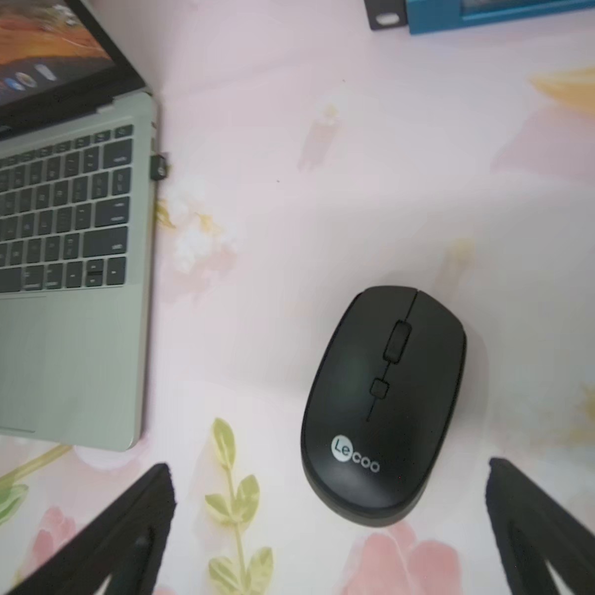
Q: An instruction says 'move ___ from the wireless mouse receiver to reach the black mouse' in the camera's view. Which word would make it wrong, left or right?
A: Left
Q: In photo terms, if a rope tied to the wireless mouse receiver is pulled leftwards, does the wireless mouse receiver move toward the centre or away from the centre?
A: Away from the centre
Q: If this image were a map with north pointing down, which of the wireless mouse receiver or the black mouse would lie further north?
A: The black mouse
